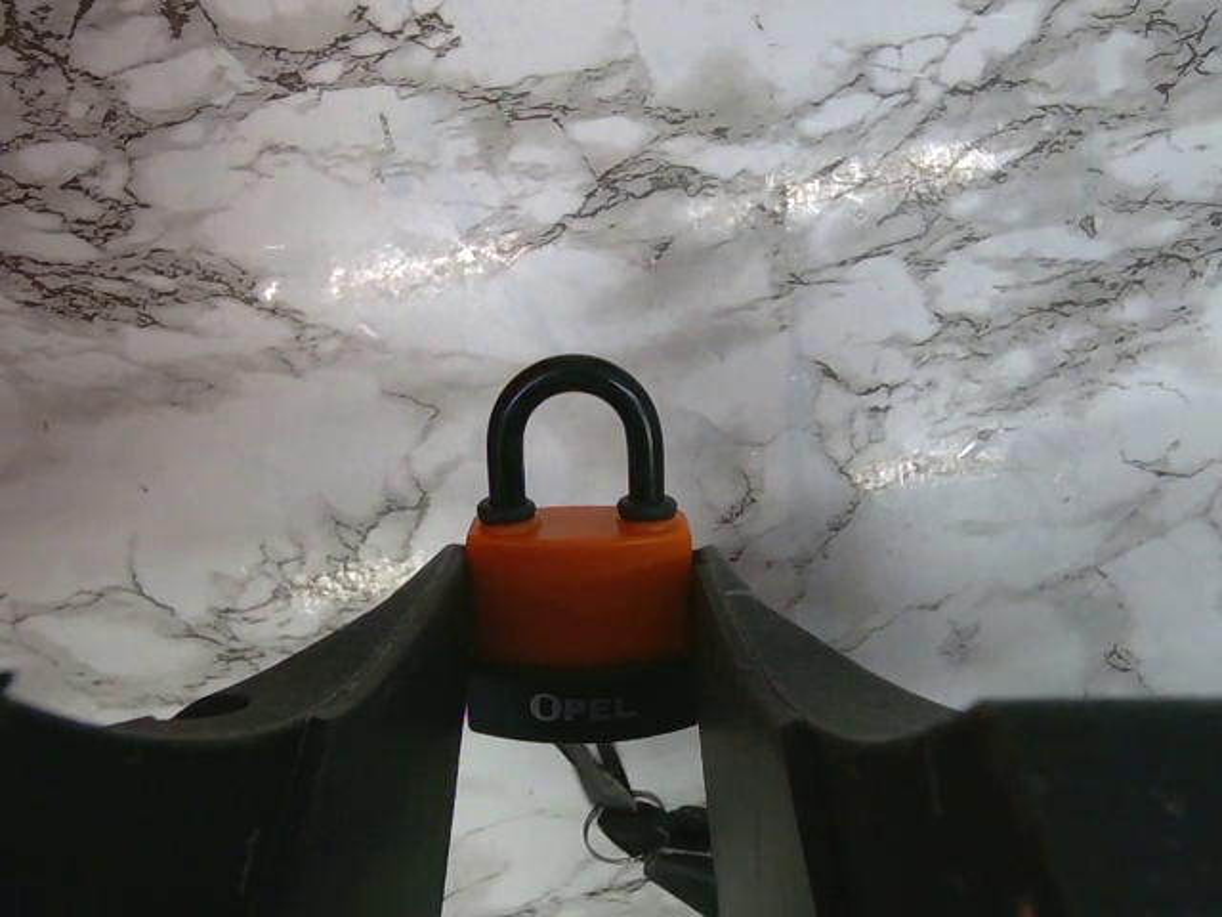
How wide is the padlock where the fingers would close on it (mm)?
40 millimeters
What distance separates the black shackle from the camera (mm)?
131 millimeters
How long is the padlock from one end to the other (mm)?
68 millimeters
